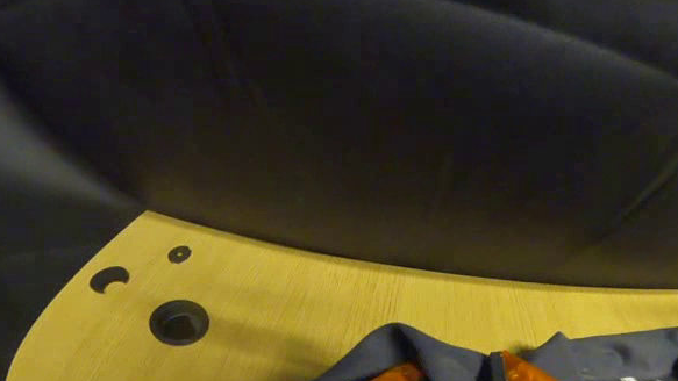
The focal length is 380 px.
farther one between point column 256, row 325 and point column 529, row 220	Point column 256, row 325
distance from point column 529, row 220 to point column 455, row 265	9 cm
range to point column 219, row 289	32 cm
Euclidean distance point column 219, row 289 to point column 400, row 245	17 cm
